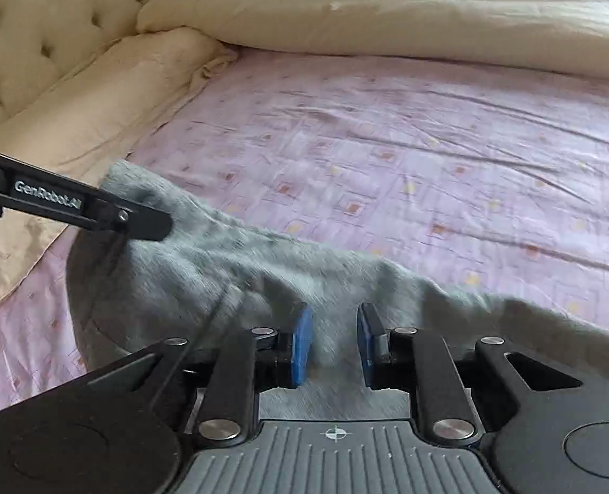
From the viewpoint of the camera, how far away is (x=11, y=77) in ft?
2.107

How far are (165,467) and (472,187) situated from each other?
35.1 cm

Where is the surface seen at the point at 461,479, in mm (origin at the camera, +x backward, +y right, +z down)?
(-46, 22, 34)

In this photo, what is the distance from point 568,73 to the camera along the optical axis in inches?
17.01

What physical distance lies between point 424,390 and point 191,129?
0.582 meters

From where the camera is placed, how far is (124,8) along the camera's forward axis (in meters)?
0.816

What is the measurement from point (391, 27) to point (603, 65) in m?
0.333

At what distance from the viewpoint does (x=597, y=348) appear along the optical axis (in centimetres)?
19.7

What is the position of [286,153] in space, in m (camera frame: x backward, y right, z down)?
(-0.452, -0.021, -0.109)

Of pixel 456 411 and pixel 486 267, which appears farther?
pixel 486 267

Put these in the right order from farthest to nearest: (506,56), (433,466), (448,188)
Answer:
1. (506,56)
2. (448,188)
3. (433,466)

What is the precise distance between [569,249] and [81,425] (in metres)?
0.326

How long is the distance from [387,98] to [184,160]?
283mm

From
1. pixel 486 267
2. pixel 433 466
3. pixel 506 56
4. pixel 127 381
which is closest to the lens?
pixel 433 466

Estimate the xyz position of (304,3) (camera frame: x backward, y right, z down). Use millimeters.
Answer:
(-613, -7, -434)

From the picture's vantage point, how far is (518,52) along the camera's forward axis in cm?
45.4

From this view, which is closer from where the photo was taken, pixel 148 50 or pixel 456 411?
pixel 456 411

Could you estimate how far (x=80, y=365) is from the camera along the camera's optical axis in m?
0.314

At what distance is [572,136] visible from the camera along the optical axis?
0.350 metres

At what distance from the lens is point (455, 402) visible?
0.064 m

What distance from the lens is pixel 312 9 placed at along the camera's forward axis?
1.965 ft

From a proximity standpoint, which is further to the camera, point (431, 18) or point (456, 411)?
point (431, 18)

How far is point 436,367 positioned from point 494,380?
0.042 feet
